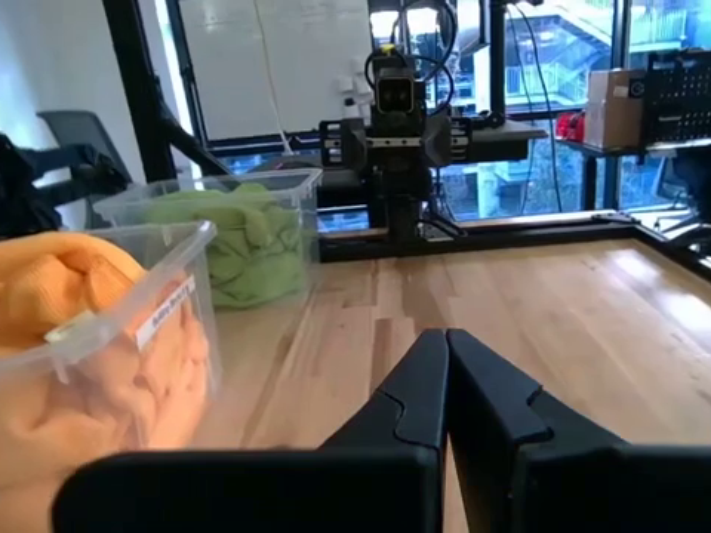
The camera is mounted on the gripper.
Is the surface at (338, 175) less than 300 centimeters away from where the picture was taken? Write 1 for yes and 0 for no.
1

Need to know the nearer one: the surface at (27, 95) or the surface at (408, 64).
The surface at (408, 64).

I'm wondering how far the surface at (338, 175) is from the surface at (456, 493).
95.1 centimeters.

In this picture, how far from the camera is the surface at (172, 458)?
3.7 centimeters.

